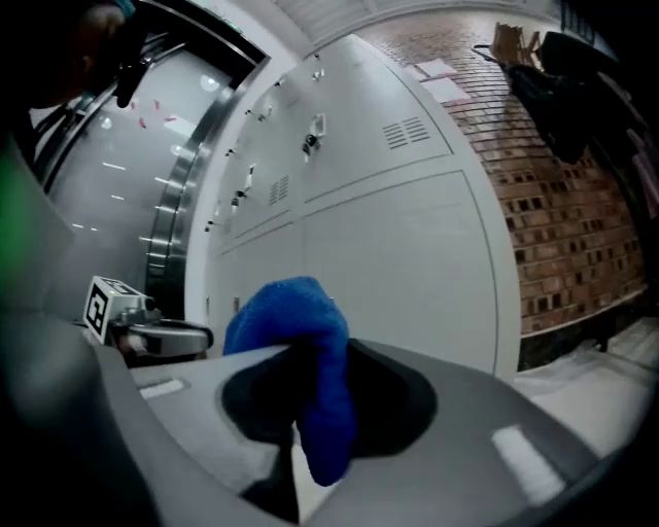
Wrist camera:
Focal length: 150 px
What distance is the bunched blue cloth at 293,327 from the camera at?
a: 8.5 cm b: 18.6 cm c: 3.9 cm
a: 8.5 cm
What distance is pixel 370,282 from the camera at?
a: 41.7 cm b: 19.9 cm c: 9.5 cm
b: 19.9 cm
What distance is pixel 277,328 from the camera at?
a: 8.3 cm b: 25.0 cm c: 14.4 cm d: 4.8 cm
a: 8.3 cm
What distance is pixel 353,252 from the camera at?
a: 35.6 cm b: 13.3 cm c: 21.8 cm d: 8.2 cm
c: 21.8 cm
